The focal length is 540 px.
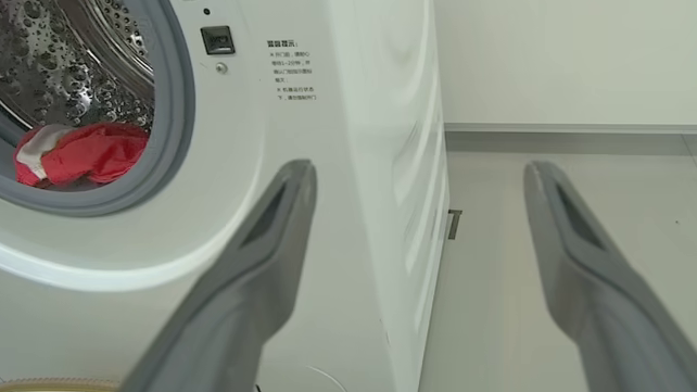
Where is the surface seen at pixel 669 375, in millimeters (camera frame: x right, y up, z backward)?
(38, -22, -63)

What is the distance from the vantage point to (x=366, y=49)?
39.8 cm

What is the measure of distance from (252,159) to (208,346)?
36.1 centimetres

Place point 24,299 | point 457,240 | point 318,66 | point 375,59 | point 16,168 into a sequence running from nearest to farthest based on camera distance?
point 318,66 → point 375,59 → point 16,168 → point 24,299 → point 457,240

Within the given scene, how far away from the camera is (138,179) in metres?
0.47

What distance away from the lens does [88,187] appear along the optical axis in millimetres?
520

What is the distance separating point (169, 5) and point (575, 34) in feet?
2.34

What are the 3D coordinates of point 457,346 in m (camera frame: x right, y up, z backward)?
(0.137, -0.188, -0.688)

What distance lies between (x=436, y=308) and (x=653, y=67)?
0.56 meters

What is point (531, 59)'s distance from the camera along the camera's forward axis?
90.0 cm

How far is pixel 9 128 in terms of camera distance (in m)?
0.56

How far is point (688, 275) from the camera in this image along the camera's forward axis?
724mm

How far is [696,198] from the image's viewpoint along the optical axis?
33.36 inches

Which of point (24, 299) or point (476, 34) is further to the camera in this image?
point (476, 34)

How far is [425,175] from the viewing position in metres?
0.66

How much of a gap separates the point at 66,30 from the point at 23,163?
0.25 m

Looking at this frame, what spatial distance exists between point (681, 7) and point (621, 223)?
36.1cm

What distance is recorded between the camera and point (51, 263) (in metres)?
0.56

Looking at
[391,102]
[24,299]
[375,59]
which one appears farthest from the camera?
[24,299]

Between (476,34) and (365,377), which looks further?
(476,34)

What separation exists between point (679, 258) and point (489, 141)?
429 mm

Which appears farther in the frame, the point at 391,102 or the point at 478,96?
the point at 478,96

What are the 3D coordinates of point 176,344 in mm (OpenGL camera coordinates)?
(-21, -18, -69)
